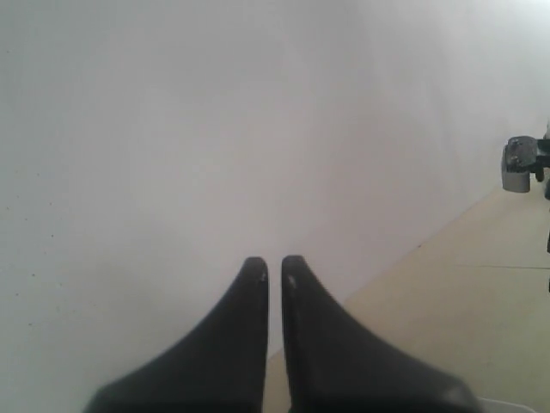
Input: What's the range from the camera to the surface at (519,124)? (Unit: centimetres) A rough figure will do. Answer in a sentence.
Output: The surface at (519,124) sits about 145cm away.
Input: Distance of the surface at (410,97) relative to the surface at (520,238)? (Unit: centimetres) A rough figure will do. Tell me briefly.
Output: Approximately 44cm.
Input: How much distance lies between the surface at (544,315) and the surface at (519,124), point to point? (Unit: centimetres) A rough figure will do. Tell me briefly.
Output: Estimated: 95cm.
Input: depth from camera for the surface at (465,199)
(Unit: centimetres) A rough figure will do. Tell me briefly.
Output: Close to 125cm.
